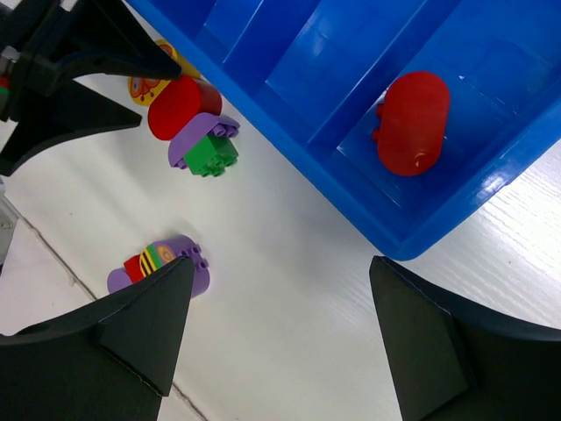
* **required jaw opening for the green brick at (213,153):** 43 millimetres
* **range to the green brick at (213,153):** 281 millimetres
